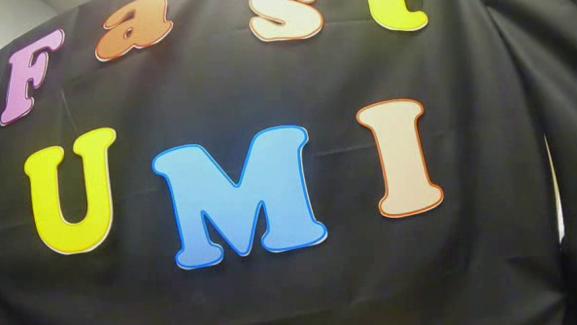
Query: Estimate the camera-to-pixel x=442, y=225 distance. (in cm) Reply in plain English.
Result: From where the picture was taken, pixel x=442, y=225 is about 64.9 centimetres away.
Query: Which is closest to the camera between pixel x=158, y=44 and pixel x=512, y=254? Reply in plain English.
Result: Of pixel x=158, y=44 and pixel x=512, y=254, nearest the camera position is pixel x=512, y=254.
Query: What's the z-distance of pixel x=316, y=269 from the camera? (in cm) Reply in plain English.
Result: Pixel x=316, y=269 sits 63.6 centimetres from the camera.
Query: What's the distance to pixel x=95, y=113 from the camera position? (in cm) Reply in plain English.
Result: The estimated depth of pixel x=95, y=113 from the camera is 67.9 centimetres.
